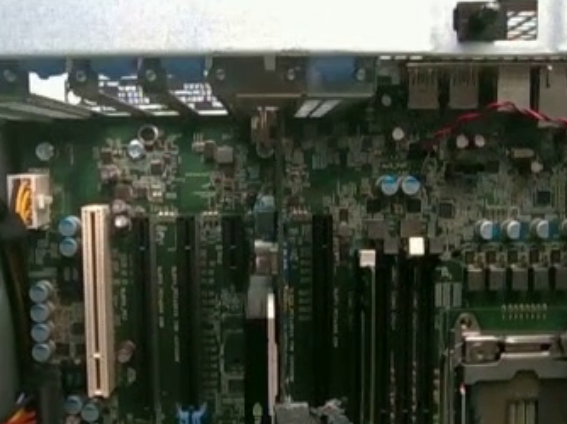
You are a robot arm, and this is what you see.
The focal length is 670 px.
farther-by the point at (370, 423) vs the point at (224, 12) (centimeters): 15.8
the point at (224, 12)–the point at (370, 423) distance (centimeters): 22.1
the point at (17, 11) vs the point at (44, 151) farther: point at (44, 151)
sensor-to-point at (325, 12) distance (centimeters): 15.4
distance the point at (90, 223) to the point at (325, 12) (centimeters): 17.5
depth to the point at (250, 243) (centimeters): 30.7
